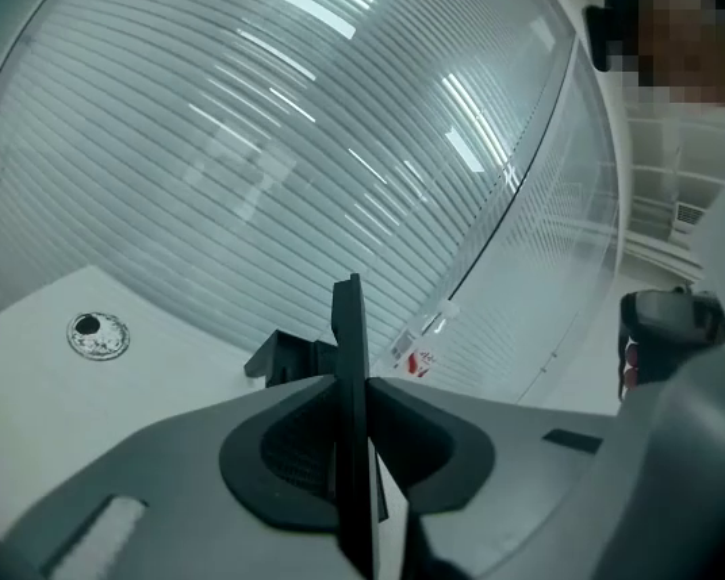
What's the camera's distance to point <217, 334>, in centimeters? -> 28.1 centimeters.
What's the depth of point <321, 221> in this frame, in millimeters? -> 275 millimeters.
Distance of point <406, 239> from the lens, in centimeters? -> 34.2 centimeters.
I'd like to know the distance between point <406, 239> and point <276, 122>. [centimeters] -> 26.5 centimeters.
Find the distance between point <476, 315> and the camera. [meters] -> 0.477 meters.
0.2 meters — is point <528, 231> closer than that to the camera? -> No.
